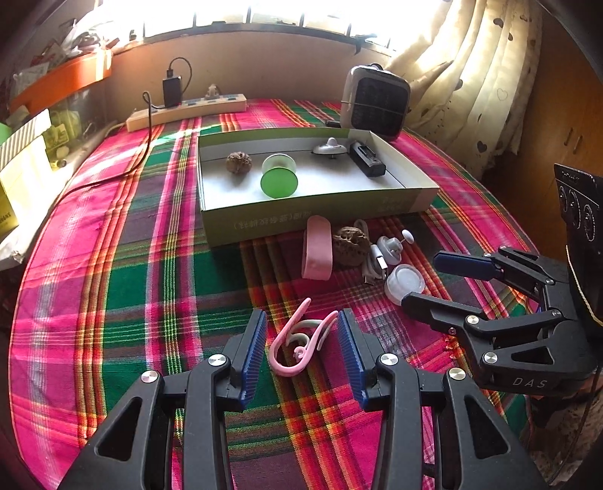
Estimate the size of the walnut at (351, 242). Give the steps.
True size ≈ 2.8 cm
Endpoints: (351, 227), (351, 266)
Apparent size = 266 − 227 = 39 px
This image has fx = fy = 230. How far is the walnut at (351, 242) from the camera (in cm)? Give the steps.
Depth = focal length × true size / apparent size = 230 × 2.8 / 39 = 16.5 cm
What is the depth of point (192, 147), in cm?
26.8
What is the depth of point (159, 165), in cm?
23.5
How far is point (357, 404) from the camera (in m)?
0.112
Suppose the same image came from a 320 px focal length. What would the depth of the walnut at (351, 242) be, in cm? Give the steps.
Depth = focal length × true size / apparent size = 320 × 2.8 / 39 = 23.0 cm
